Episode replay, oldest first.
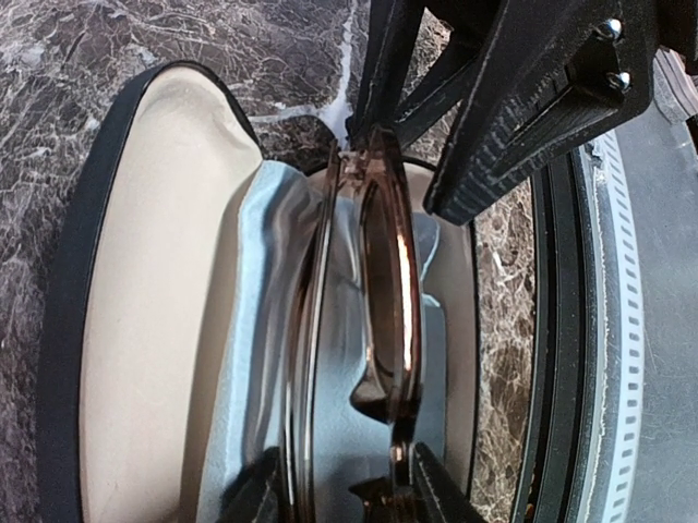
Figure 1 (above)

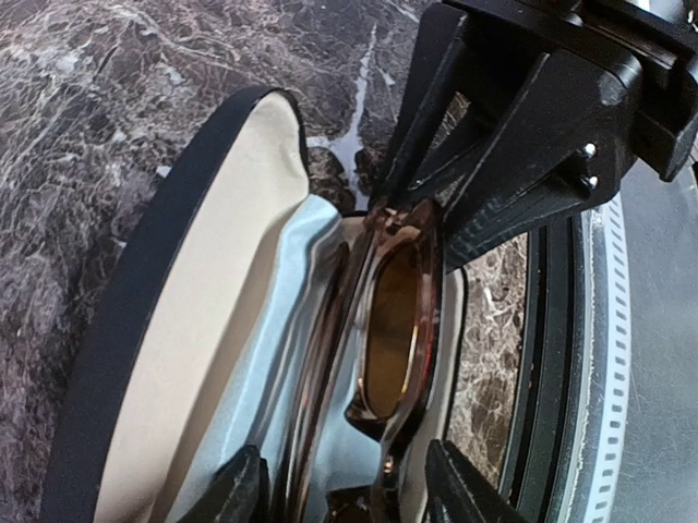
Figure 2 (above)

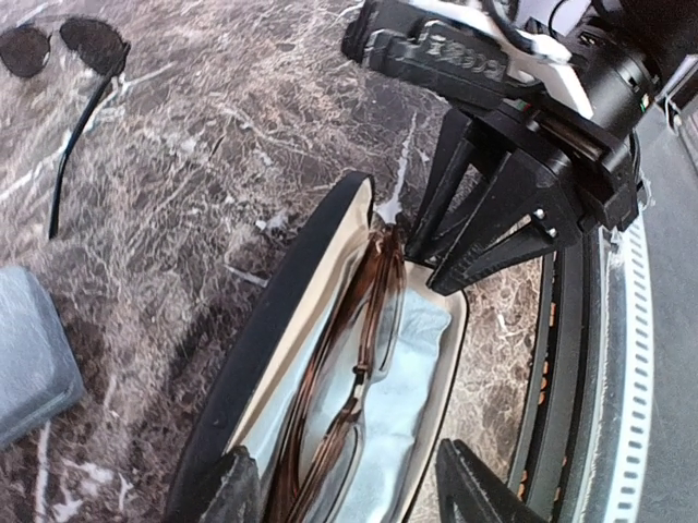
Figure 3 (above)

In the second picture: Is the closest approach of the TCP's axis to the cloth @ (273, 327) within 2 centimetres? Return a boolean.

false

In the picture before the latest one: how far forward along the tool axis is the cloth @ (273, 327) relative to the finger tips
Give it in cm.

1.7 centimetres

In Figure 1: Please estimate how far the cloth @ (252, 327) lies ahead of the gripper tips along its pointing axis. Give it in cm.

1.3 centimetres

